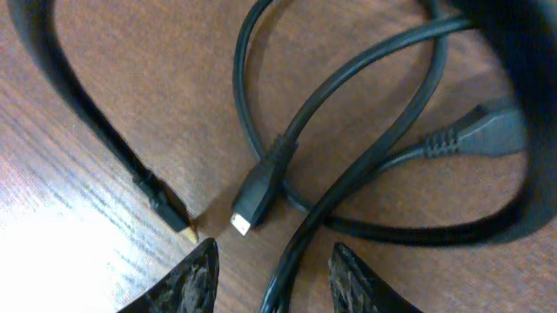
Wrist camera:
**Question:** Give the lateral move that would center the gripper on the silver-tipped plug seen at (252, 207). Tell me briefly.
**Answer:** That's 0.4 in to the left.

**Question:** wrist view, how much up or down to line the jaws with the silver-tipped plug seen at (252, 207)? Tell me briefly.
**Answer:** 0.1 in up in the wrist view.

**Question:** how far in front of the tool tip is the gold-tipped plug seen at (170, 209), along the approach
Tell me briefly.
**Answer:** Around 1.0 in forward.

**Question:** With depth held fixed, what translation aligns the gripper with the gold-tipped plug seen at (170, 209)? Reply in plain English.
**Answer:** Needs 1.7 in to the left and 0.0 in up to point at the gold-tipped plug seen at (170, 209).

